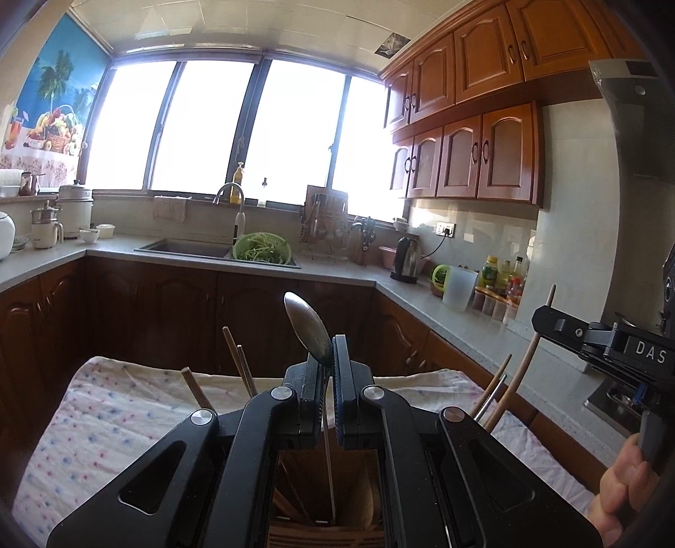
Query: How far from the camera would you say point (315, 119) is? (Unit: m)
Result: 1.632
Query: Check whether the distance from the camera to point (166, 240) is below 1 meter.
Result: No
Query: How far are point (254, 299) and point (477, 106) from each other? (Unit: m)
Result: 1.298
Query: How far is point (166, 240) from point (351, 423)? (Unit: m)
Result: 1.557
Query: Work out how far point (254, 299) is from the camera's viewpoint. (Unit: m)
Result: 1.087
Query: What depth would a depth sensor at the camera report for point (511, 375)? (Unit: m)
Result: 0.444
